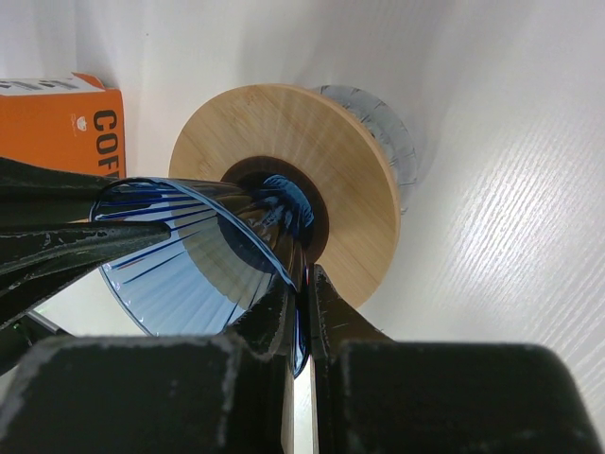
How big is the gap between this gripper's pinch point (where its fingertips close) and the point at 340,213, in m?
0.03

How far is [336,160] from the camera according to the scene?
15.7 cm

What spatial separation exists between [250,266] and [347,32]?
15.9 centimetres

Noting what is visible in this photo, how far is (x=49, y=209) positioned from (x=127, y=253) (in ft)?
0.10

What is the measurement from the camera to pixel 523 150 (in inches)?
8.64

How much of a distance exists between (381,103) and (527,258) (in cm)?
14.0

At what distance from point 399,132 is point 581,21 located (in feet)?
0.35

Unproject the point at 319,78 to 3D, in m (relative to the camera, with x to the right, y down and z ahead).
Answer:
(0.009, -0.102, 0.249)

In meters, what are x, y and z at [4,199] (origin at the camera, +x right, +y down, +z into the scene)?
(-0.095, -0.009, 0.114)

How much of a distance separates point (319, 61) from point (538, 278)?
8.07 inches

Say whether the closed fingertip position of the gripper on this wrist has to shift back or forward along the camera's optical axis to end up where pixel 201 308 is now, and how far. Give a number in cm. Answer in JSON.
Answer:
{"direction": "forward", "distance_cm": 3.7}

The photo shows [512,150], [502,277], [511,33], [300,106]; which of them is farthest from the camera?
[502,277]

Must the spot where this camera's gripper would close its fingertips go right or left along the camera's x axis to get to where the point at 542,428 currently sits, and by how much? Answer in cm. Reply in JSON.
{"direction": "right", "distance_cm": 2.0}

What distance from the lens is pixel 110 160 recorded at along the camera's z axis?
0.34 m

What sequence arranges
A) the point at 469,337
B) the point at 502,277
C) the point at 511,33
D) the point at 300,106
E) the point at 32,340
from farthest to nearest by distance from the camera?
the point at 32,340
the point at 469,337
the point at 502,277
the point at 511,33
the point at 300,106

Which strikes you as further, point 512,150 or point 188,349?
point 512,150

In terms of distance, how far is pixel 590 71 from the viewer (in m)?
0.19

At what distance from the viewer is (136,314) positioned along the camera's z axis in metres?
0.18

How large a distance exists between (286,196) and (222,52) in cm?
15.4

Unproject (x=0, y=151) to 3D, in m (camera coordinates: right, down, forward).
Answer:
(-0.208, -0.053, 0.248)

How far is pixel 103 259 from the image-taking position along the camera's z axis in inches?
5.61

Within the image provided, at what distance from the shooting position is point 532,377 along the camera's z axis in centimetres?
3.1

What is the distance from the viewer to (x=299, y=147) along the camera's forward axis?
161mm

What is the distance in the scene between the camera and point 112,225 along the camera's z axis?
130mm

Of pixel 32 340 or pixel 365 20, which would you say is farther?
pixel 32 340

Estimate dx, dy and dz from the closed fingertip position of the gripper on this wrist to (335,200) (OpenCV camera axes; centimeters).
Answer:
(1.4, -3.0, 1.2)
